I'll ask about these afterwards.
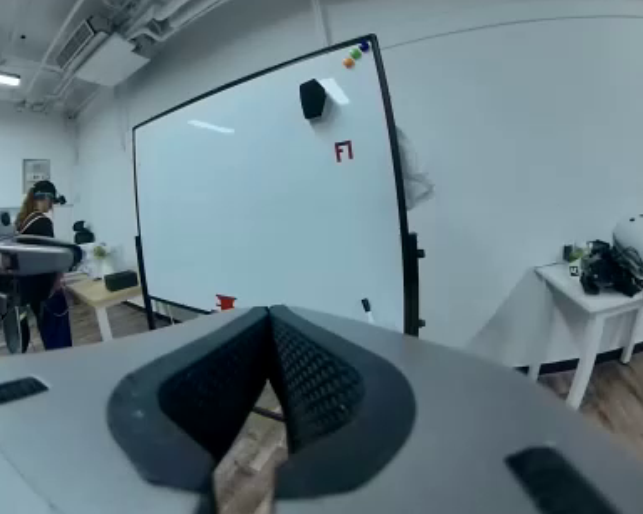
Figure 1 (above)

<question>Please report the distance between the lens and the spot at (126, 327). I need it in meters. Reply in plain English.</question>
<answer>Approximately 2.33 m.</answer>
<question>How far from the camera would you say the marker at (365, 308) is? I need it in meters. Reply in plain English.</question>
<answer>Roughly 0.78 m.</answer>
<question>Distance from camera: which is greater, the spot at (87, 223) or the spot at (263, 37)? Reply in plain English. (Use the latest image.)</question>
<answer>The spot at (87, 223) is more distant.</answer>
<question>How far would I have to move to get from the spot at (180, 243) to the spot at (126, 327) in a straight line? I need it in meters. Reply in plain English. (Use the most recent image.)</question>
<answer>They're about 2.19 m apart.</answer>
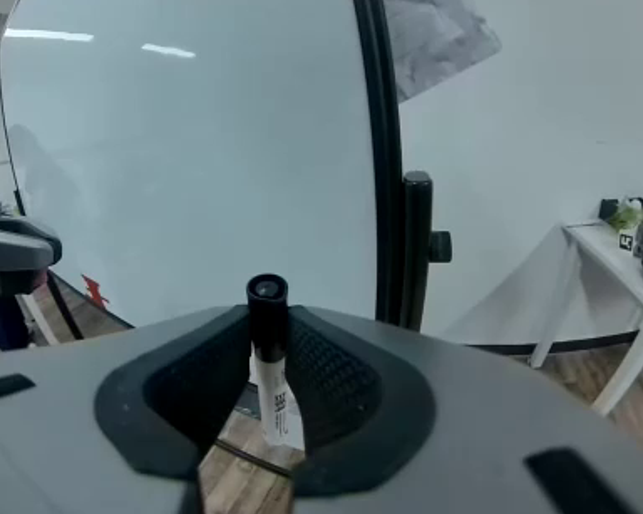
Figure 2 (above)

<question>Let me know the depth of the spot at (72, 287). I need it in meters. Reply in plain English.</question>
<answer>Depth: 0.56 m.</answer>
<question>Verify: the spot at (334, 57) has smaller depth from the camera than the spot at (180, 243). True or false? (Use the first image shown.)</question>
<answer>true</answer>
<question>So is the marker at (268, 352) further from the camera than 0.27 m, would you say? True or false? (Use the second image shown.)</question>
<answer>false</answer>
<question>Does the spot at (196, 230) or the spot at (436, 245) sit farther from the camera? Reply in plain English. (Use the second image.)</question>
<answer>My answer is the spot at (196, 230).</answer>
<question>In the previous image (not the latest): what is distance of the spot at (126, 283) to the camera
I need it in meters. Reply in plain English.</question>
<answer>It's roughly 1.45 m from the lens.</answer>
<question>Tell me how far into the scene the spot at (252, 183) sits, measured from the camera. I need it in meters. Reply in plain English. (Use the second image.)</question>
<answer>About 0.22 m from the camera.</answer>
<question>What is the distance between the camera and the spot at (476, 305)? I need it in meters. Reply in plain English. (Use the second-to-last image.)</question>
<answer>Its depth is about 1.55 m.</answer>
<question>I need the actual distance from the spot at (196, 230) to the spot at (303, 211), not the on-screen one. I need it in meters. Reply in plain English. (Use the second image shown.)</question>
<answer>I get 0.14 m.</answer>
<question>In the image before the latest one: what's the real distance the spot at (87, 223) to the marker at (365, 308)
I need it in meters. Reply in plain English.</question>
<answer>I get 4.31 m.</answer>
